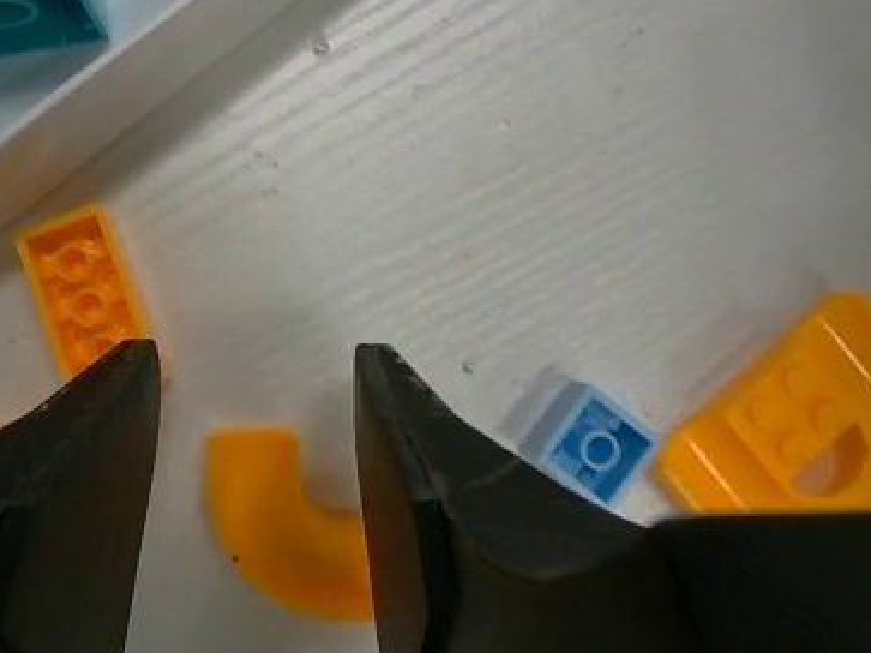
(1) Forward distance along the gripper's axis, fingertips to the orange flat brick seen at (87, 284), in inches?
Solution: roughly 0.6 inches
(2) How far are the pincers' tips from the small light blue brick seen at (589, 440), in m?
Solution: roughly 0.056 metres
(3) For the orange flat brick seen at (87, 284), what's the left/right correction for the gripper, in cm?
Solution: 3.1 centimetres left
